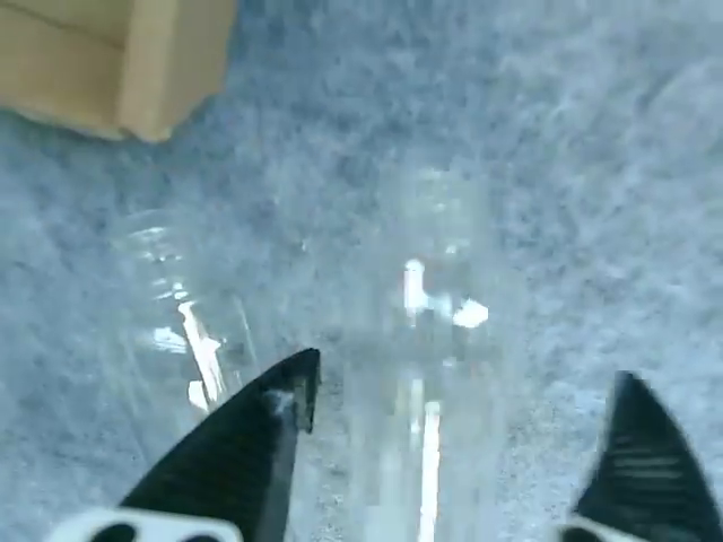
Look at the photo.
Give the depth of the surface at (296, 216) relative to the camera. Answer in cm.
13.1 cm

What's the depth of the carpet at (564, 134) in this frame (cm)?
11.7 cm

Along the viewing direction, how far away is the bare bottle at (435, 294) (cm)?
14.1 cm

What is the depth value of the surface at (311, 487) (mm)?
186 mm

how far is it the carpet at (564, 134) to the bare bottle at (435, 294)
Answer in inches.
2.0 in

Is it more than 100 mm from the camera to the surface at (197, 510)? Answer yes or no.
no

